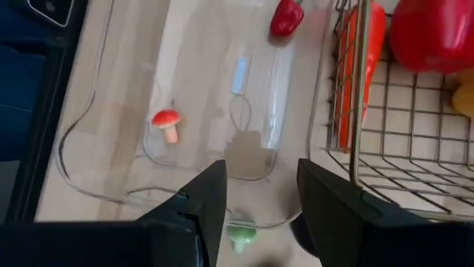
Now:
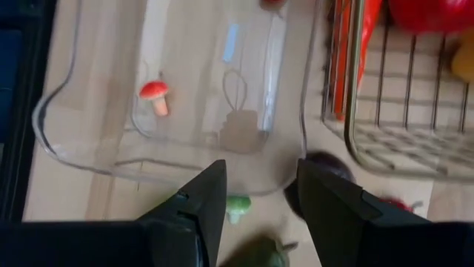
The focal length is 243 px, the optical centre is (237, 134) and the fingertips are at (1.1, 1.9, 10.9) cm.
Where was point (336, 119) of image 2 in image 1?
[342, 152]
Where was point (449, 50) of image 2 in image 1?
[449, 88]
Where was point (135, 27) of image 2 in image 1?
[150, 58]
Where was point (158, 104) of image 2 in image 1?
[169, 132]
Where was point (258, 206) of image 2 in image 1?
[264, 236]
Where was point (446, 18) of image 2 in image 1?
[444, 60]
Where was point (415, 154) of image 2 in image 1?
[419, 190]
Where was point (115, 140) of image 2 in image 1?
[125, 167]
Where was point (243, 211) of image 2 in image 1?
[248, 241]
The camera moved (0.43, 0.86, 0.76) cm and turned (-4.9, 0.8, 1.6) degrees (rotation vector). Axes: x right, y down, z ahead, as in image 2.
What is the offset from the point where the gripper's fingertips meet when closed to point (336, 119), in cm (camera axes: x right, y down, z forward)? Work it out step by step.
Same point in image 1: (342, 152)
Lens distortion: small
Without the rotation = (342, 152) rotated by (4.9, -0.8, -1.6) degrees = (338, 128)
Parallax in y = 128 - 119 = 9 px, too small to triangulate
Depth ≈ 24.7 cm
Right of the camera = (x - centre x) · depth / focal length = (336 - 237) · 24.7 / 243 = 10.1 cm
Down from the camera = (y - centre y) · depth / focal length = (119 - 134) · 24.7 / 243 = -1.5 cm
From the fingertips = (right, down, depth) - fingertips = (10.1, -1.5, 24.7) - (1.1, 1.9, 10.9) = (9.0, -3.4, 13.8) cm
Would closing now pinch that exact spot? no
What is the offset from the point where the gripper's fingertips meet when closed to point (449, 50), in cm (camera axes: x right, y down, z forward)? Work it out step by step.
Same point in image 1: (449, 88)
Lens distortion: small, but there's too little parallax to triangulate reliably
Depth ≈ 24.2 cm
Right of the camera ≈ 21.4 cm
Down from the camera ≈ -8.5 cm
From the fingertips = (right, down, depth) - fingertips = (21.4, -8.5, 24.2) - (1.1, 1.9, 10.9) = (20.3, -10.4, 13.3) cm
Would closing now pinch that exact spot? no
